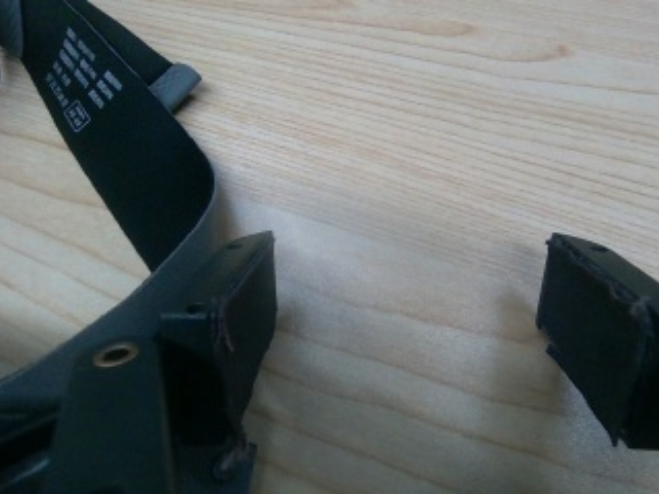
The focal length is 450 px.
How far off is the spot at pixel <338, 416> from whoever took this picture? Roughly 9.7 cm.
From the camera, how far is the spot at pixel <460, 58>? Roughly 15.2 cm from the viewpoint.
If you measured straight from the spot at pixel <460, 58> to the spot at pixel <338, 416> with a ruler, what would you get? roughly 12.4 cm
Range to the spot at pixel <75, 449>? 5.0 cm, roughly.
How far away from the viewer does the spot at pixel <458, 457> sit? Its depth is about 9.1 cm.
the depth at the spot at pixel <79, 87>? Estimated at 14.2 cm.
